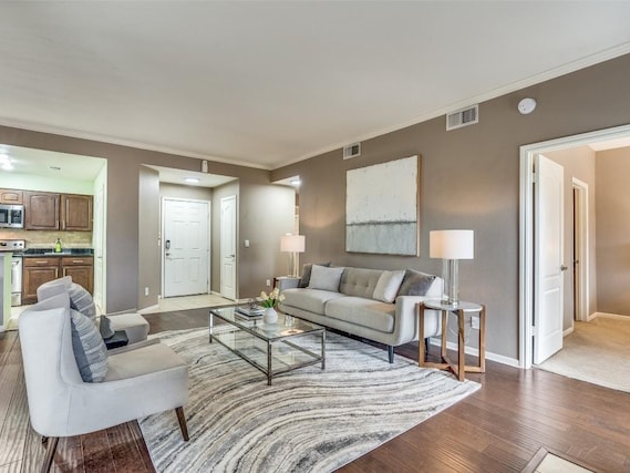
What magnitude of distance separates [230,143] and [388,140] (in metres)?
2.50

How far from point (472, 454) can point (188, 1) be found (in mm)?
3282

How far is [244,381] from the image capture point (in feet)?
9.14

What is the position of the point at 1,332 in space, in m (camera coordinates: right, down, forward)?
(-4.03, 1.24, 4.17)

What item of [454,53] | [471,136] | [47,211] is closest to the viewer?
[454,53]

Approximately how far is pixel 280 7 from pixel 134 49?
1319mm

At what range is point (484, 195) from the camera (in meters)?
3.54

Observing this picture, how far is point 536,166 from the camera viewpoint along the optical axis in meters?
3.24

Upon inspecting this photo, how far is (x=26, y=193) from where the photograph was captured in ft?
20.5

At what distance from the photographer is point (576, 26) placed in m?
2.39

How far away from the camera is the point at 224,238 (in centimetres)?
713

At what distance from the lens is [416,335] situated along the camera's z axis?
133 inches

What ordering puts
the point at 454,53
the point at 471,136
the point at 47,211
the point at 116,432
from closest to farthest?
the point at 116,432 → the point at 454,53 → the point at 471,136 → the point at 47,211

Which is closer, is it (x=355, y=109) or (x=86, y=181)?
(x=355, y=109)

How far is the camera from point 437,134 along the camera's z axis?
398 cm

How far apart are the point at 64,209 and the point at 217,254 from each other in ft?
10.2

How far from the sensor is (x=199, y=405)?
2379mm

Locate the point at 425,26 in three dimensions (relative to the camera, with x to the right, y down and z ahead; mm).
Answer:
(799, -1520, 2375)

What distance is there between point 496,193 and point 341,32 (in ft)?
7.38

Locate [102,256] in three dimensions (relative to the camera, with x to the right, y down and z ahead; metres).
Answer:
(-3.51, 0.33, 5.37)

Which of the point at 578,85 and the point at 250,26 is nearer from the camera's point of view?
the point at 250,26

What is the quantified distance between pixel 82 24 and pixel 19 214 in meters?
5.59
